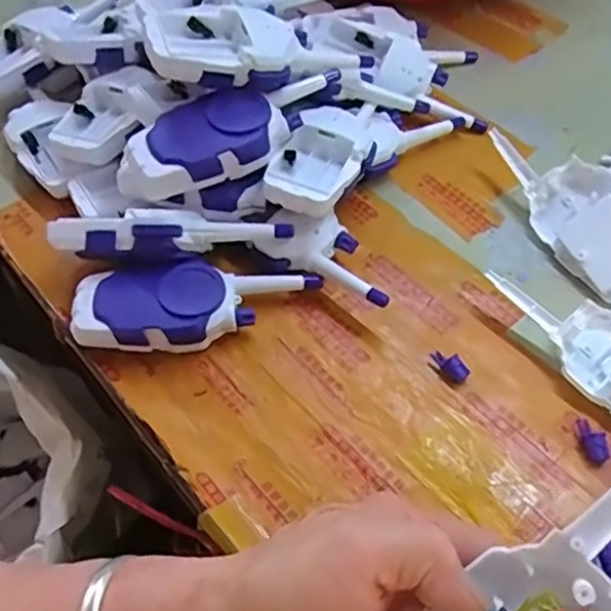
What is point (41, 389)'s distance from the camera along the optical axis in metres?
0.502

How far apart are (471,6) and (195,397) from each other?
508 millimetres

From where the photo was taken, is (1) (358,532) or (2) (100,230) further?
(2) (100,230)

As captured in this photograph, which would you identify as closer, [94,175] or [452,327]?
[452,327]

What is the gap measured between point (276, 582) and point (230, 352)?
0.234 meters

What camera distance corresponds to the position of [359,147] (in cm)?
45.8

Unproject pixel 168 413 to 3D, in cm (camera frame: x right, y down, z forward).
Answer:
(-9.0, 7.1, 41.3)

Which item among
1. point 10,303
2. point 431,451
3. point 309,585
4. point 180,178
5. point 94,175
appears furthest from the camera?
point 10,303

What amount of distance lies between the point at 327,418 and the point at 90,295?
7.17 inches

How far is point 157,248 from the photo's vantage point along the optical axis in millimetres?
432

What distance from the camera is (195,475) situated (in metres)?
0.382

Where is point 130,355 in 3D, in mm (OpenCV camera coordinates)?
(-120, 34, 434)

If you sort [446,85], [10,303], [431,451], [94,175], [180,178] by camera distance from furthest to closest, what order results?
1. [10,303]
2. [446,85]
3. [94,175]
4. [180,178]
5. [431,451]

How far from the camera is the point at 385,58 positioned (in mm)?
544

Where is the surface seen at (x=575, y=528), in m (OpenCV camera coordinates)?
(0.098, 0.081, 0.229)

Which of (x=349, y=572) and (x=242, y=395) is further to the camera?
(x=242, y=395)

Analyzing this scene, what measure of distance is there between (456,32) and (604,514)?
529 mm

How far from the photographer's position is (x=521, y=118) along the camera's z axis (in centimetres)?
56.6

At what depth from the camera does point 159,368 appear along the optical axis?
0.434m

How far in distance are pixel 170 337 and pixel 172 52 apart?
0.189 m

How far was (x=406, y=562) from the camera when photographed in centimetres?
22.0

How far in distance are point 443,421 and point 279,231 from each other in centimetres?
16.9

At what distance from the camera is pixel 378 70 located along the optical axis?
0.538 meters
